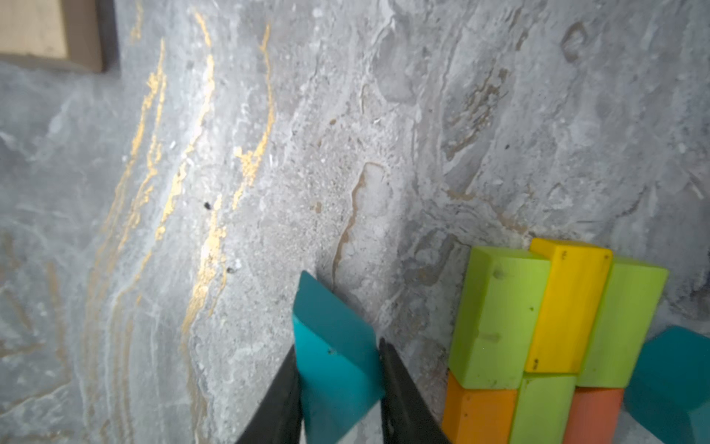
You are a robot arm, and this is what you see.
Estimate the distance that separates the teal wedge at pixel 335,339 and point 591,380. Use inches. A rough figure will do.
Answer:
around 6 inches
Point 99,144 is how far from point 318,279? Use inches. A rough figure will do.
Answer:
around 4 inches
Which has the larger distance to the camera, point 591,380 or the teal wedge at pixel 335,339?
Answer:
point 591,380
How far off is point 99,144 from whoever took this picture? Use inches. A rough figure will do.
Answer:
around 4 inches
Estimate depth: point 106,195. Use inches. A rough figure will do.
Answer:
around 4 inches
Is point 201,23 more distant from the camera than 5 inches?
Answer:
no
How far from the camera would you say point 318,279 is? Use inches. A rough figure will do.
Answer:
around 4 inches
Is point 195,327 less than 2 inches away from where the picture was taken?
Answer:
no
